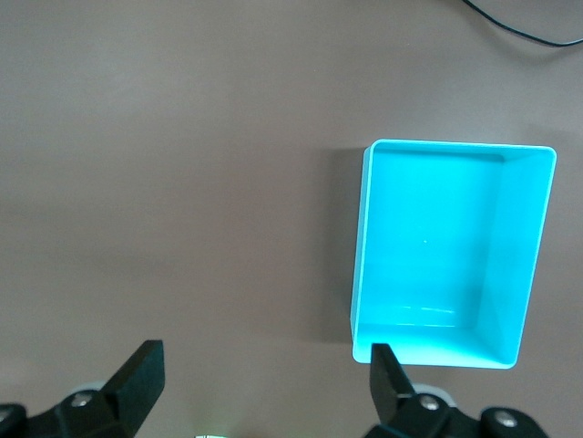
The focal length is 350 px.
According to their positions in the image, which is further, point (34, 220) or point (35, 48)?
point (34, 220)

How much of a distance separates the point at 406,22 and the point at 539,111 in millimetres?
248

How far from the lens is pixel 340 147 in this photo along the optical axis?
557 millimetres

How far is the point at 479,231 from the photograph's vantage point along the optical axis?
1.895 ft

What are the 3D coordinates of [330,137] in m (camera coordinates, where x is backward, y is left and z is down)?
(-0.554, -0.057, -0.130)

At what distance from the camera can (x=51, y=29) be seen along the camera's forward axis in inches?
20.85

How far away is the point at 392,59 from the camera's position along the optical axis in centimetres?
52.9

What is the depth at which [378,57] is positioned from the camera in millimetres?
529

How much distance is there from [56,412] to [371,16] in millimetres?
579

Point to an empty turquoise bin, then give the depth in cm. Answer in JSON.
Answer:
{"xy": [452, 251], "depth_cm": 58.6}

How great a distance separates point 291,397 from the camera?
2.126ft

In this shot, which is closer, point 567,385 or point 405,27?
point 405,27

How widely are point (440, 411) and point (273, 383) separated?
60.1cm

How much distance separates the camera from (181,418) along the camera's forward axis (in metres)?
0.662

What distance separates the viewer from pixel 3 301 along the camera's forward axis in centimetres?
62.0

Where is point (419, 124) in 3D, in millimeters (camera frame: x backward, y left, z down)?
(-547, -196, -149)

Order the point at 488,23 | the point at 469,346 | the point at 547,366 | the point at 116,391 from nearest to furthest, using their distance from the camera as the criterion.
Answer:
the point at 116,391 → the point at 488,23 → the point at 469,346 → the point at 547,366

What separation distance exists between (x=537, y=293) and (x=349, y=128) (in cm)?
42.9
